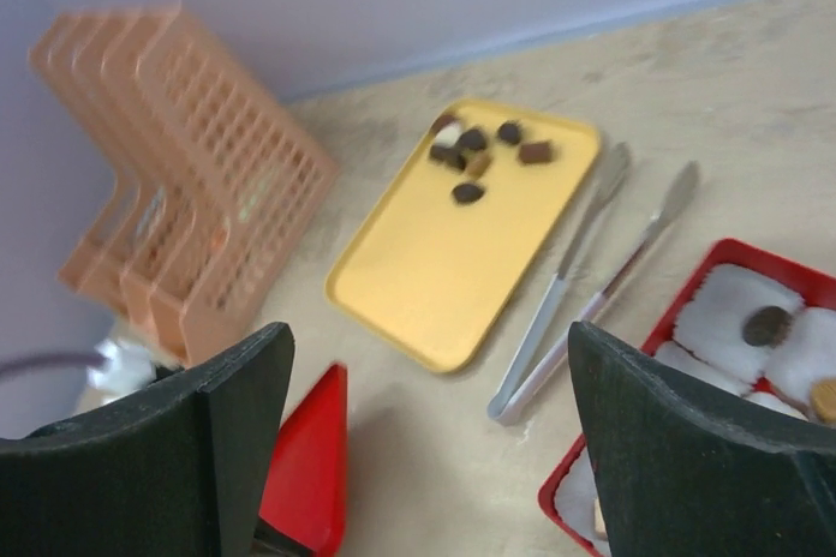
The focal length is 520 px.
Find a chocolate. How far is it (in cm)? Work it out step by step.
Pixel: (766, 325)
Opposite edges: (766, 306), (766, 346)
Size in the image = 346 − 306 = 40 px
True size ≈ 3.1 cm
Depth = focal length × true size ÷ size in the image = 520 × 3.1 ÷ 40 = 40.3 cm
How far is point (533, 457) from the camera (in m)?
0.443
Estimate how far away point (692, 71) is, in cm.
53.8
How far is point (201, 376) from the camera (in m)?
0.102
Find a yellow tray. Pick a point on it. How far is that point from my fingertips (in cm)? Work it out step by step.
Where the fingertips would meet: at (429, 330), depth ≈ 15.0 cm
Yellow tray: at (430, 268), depth ≈ 57.4 cm
Forward = object depth − fingertip depth = 57.4 − 15.0 = 42.4 cm
Right of the fingertips ≈ -0.3 cm
Down from the fingertips ≈ -2.5 cm
Straight-line distance = √(forward² + right² + down²) = √(42.4² + (-0.3)² + (-2.5)²) = 42.5 cm
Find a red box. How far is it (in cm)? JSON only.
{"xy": [830, 293], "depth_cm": 36.8}
